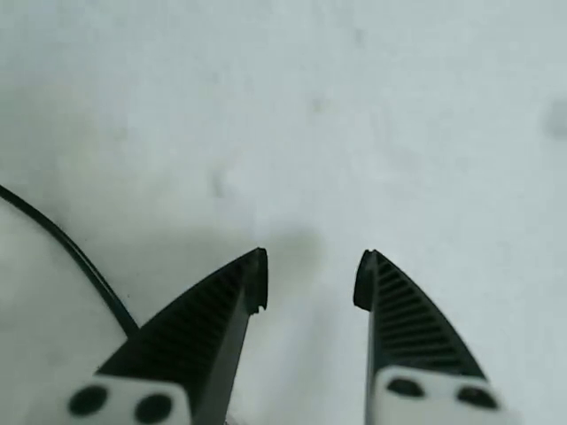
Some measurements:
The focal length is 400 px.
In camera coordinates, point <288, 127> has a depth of 153 mm.
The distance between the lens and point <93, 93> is 155 mm.
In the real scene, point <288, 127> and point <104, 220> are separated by 79 mm, point to point.
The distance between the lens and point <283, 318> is 151 mm.
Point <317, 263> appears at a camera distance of 152 mm.
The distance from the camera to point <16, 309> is 156 mm.
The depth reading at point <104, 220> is 155 mm.
